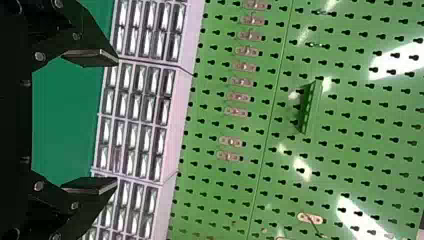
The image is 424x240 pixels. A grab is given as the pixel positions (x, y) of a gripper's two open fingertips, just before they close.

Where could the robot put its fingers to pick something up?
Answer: [[298, 110], [322, 107]]

